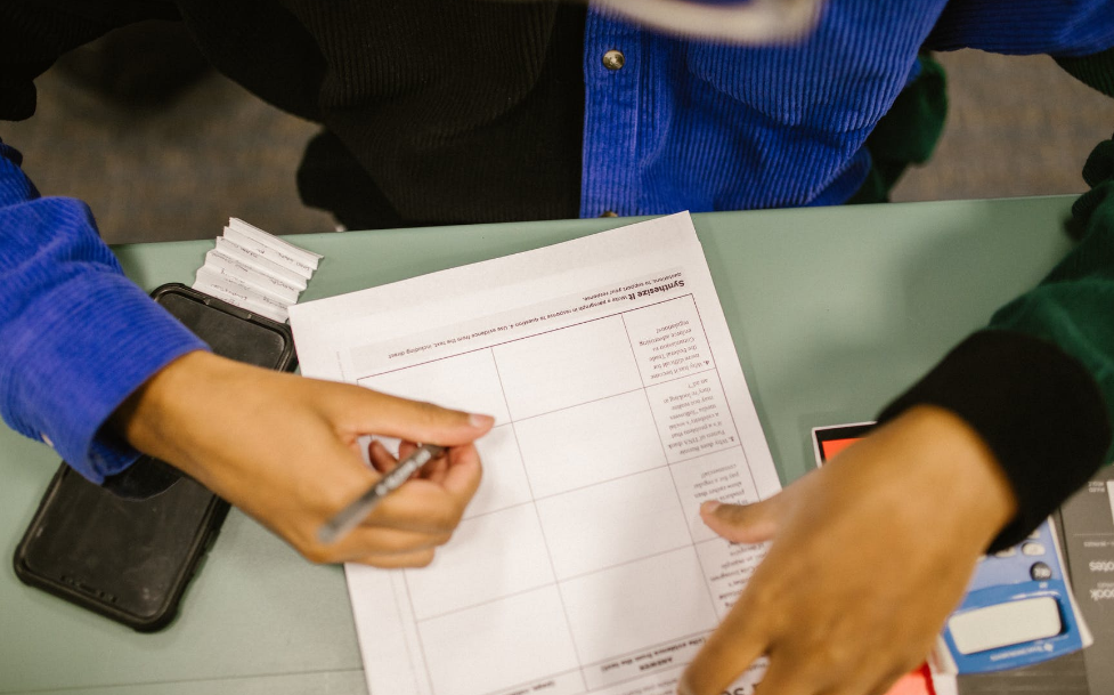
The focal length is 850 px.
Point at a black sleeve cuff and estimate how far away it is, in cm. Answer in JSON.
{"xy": [1022, 417], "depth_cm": 32.7}
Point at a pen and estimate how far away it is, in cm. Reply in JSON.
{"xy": [376, 493], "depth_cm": 33.6}
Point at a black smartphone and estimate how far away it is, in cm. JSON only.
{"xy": [144, 502], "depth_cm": 39.6}
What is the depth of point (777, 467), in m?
0.408
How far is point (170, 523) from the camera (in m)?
0.394
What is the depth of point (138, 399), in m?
0.364
